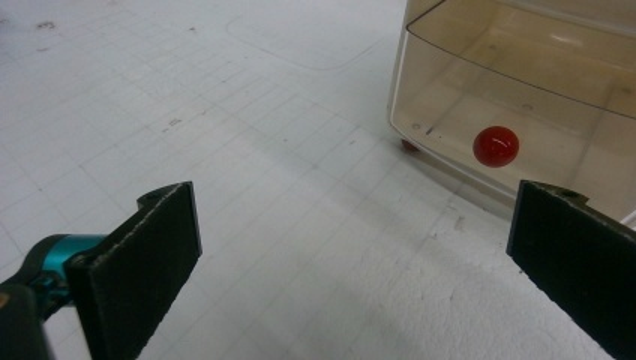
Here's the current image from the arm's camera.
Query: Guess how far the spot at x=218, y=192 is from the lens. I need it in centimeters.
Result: 19.2
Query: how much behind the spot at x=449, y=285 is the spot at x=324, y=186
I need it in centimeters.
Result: 3.9
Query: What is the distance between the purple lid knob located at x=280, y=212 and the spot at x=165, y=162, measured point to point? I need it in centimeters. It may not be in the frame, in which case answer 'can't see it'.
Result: can't see it
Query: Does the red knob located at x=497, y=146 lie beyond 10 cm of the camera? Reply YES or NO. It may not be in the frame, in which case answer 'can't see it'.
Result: YES
